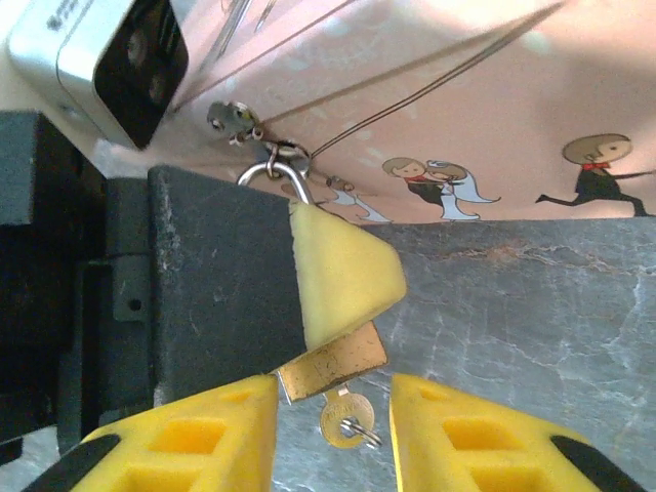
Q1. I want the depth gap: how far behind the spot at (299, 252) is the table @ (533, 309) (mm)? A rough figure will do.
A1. 103 mm

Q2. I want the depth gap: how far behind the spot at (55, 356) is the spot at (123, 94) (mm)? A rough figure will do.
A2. 23 mm

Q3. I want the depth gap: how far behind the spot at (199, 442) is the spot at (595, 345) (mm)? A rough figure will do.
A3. 111 mm

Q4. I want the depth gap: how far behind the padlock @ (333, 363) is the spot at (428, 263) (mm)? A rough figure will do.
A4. 111 mm

